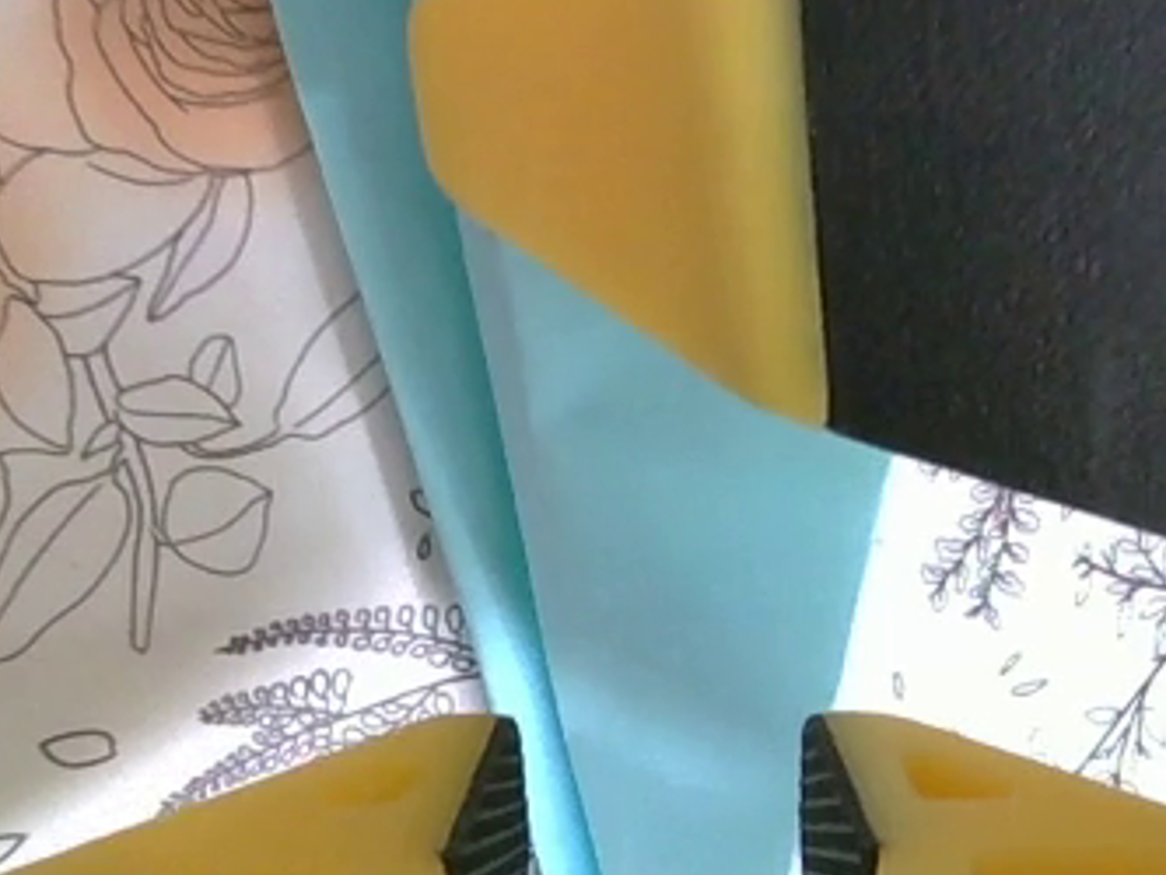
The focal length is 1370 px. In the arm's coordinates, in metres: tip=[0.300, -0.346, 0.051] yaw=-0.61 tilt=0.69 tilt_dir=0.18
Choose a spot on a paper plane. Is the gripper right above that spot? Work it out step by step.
Paper plane: pixel (663, 586)
Where the gripper would land: (465, 656)
Error right in the picture ≈ 0.019 m
Error up in the picture ≈ 0.005 m
Picture right, in the arm's axes = (cos(yaw), sin(yaw)) = (cos(-0.61), sin(-0.61)) = (0.820, -0.573)
Picture up, in the arm's axes = (-sin(yaw), cos(yaw)) = (0.573, 0.820)
Move = error right · picture right + error up · picture up = 0.019 · (0.820, -0.573) + 0.005 · (0.573, 0.820) = (0.018, -0.007) m
Goal = tip + move = (0.300, -0.346) + (0.018, -0.007) = (0.318, -0.353) m
Length of the move = √(0.018² + (-0.007)²) = 0.019 m
Lined up (within 0.02 m)? 0.019 < 0.02, so yes
